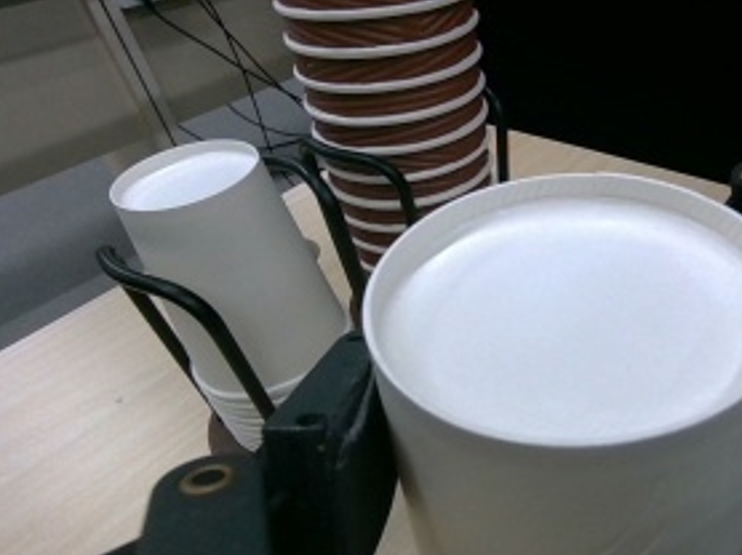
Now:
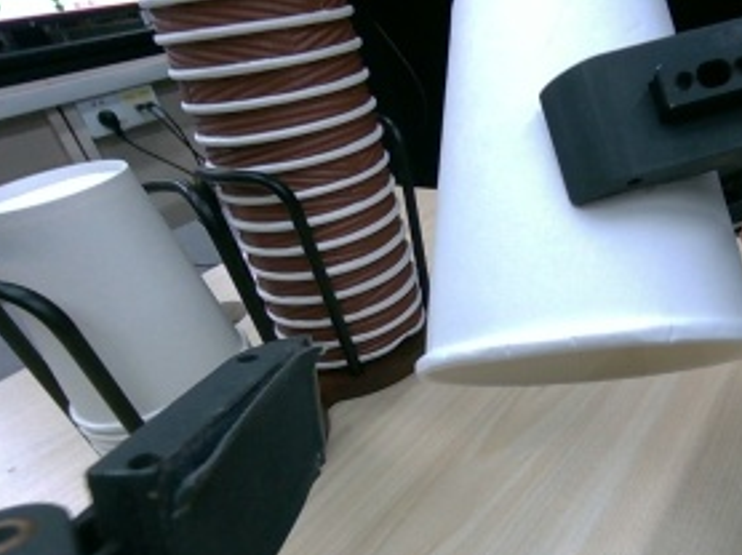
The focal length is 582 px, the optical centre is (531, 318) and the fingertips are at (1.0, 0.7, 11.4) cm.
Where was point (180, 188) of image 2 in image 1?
[296, 166]
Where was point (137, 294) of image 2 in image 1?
[267, 282]
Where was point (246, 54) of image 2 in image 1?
[373, 38]
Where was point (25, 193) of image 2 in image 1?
[167, 182]
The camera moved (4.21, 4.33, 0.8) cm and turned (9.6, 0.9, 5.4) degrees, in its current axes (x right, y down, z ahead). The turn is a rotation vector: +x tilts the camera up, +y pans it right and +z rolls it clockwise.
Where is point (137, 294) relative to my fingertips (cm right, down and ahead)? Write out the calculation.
In image 1: (267, 282)
Lens distortion: small
Corrected for the turn = (267, 282) rotated by (-9.6, -0.9, -5.4) degrees = (256, 406)
Parallax in x = 256 - 137 = 119 px
Pixels from centre = 256 - 531 = -275 px
Depth = (focal length * move right - pixels from centre * move ahead) / parallax = (582 * 4.21 - (-275) * 0.8) / 119 = (2450.22 - (-220)) / 119 = 2670.22 / 119 = 22.4 cm
Right of the camera = (x - centre x) * depth / focal length = (137 - 531) * 22.4 / 582 = -15.2 cm
Down from the camera = (y - centre y) * depth / focal length = (294 - 318) * 22.4 / 582 = -0.9 cm
Offset = (right, down, depth) - fingertips = (-15.2, -0.9, 22.4) - (1.0, 0.7, 11.4) = (-16.2, -1.6, 11.0) cm
Between the fingers? no
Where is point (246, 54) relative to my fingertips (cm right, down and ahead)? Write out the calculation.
In image 1: (373, 38)
Lens distortion: small
Corrected for the turn = (373, 38) rotated by (-9.6, -0.9, -5.4) degrees = (353, 164)
Parallax in y = 164 - 54 = 110 px
Pixels from centre = 164 - 318 = -154 px
Depth = (focal length * move down - pixels from centre * move ahead) / parallax = (582 * 4.33 - (-154) * 0.8) / 110 = (2520.06 - (-123.2)) / 110 = 2643.26 / 110 = 24.0 cm
Right of the camera: about -11.9 cm
Down from the camera: about -11.0 cm
Offset = (right, down, depth) - fingertips = (-11.9, -11.0, 24.0) - (1.0, 0.7, 11.4) = (-12.9, -11.7, 12.6) cm
Between the fingers? no
